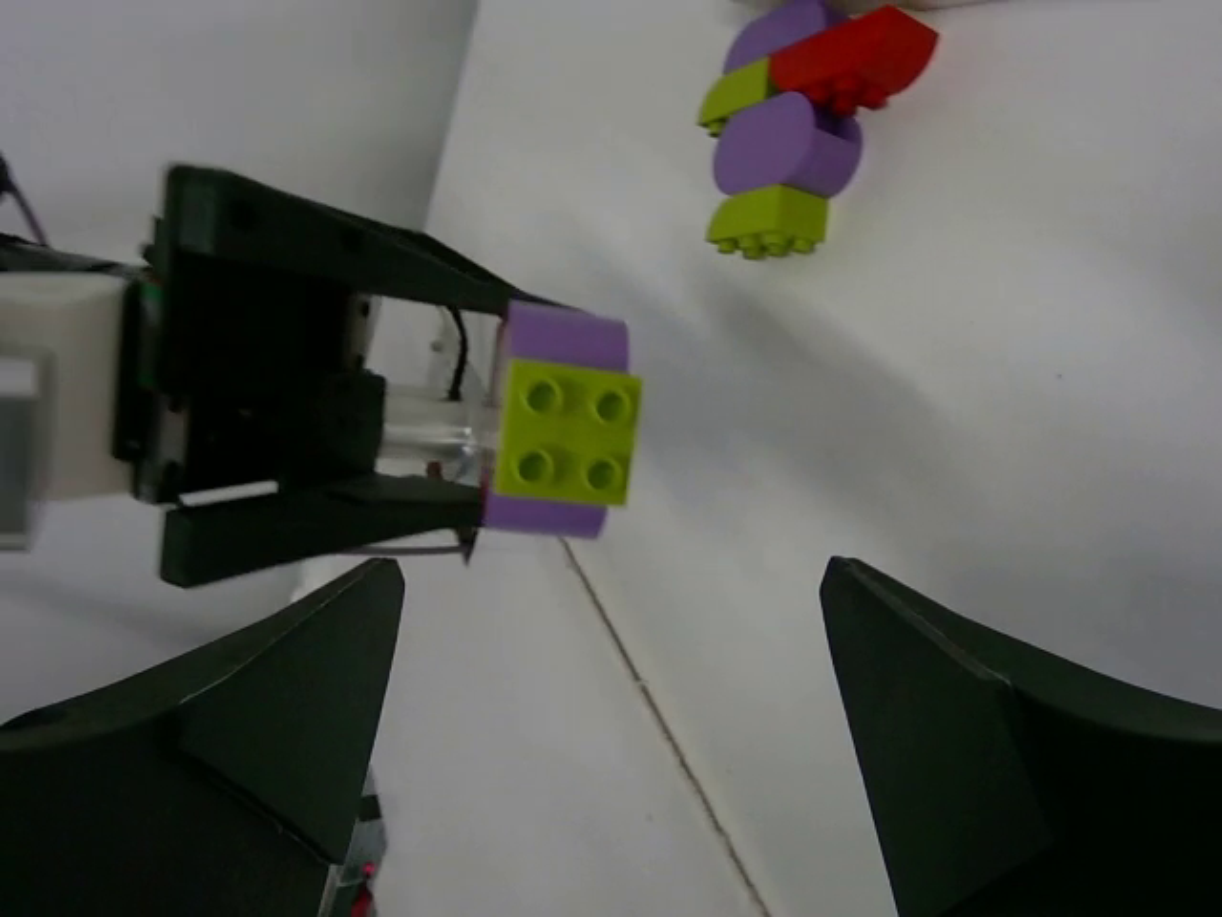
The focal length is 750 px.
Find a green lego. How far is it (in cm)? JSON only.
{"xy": [566, 415], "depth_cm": 17.6}
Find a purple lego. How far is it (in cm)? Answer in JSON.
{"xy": [778, 142], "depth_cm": 31.8}
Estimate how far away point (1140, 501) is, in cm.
22.6
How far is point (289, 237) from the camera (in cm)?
20.5
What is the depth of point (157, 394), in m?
0.205
